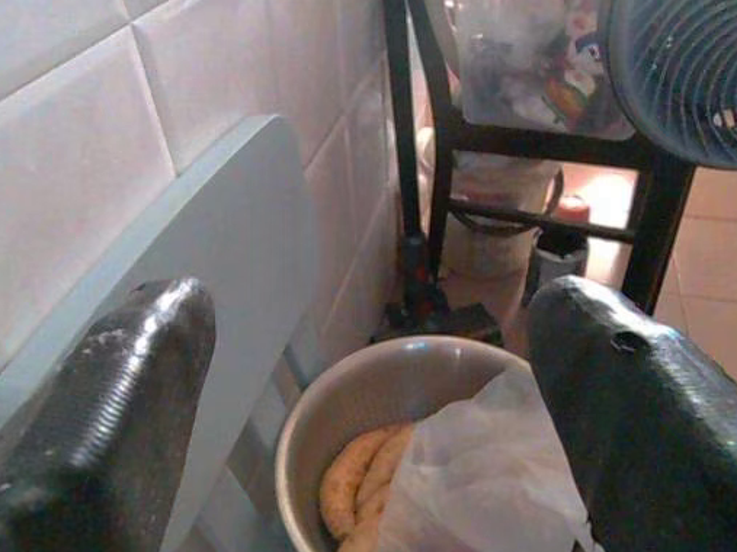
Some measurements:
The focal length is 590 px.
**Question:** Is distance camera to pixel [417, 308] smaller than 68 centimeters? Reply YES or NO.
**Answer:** NO.

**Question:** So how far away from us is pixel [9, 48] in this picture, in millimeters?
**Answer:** It's about 271 millimeters away.

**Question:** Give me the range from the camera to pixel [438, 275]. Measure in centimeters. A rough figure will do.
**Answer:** Maybe 108 centimeters.

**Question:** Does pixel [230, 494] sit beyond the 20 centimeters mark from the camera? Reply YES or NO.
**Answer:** YES.

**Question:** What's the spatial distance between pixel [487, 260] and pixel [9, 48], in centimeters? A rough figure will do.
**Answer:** That's roughly 91 centimeters.

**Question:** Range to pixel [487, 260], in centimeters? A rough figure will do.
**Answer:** 110 centimeters or so.

